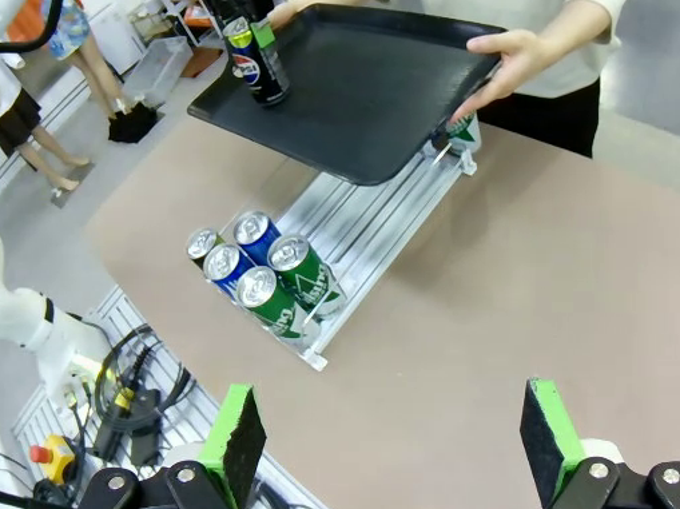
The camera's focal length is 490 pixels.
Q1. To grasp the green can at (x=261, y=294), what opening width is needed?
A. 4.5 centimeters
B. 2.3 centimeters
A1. A. 4.5 centimeters

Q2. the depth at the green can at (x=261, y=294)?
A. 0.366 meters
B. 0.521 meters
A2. B. 0.521 meters

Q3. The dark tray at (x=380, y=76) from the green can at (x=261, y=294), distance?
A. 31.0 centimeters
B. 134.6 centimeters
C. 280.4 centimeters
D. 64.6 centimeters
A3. A. 31.0 centimeters

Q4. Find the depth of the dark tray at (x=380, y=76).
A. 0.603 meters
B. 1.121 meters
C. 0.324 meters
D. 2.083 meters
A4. A. 0.603 meters

